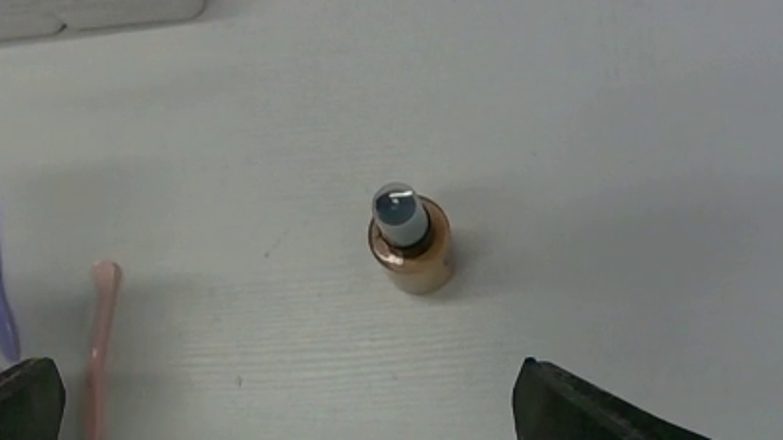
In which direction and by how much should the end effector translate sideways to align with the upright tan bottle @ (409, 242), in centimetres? Roughly 5 cm to the right for the upright tan bottle @ (409, 242).
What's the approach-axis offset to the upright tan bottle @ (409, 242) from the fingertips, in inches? Roughly 5 in ahead of the tips.
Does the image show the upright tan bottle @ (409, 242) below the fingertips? No.
